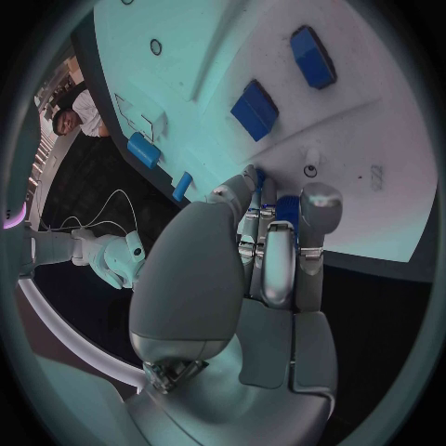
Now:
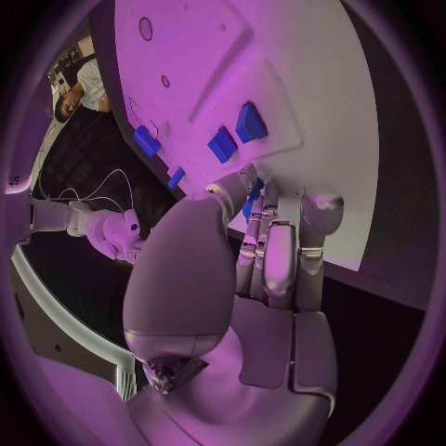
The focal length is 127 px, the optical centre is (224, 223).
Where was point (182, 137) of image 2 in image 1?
[185, 130]
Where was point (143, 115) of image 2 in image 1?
[134, 113]
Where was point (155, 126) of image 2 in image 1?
[148, 121]
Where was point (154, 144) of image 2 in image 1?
[152, 151]
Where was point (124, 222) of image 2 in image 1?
[127, 247]
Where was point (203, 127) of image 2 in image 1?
[217, 96]
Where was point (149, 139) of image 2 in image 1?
[145, 146]
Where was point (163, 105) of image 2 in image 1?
[156, 91]
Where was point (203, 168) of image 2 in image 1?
[216, 166]
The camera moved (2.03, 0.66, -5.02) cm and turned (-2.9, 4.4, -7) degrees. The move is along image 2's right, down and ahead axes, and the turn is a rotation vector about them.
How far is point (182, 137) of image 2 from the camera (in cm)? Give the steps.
Match in image 1: (185, 130)
Lens distortion: too large to triangulate
Depth ≈ 16.8 cm
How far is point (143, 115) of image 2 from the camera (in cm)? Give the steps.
Match in image 1: (134, 113)
Lens distortion: too large to triangulate
Depth ≈ 14.8 cm
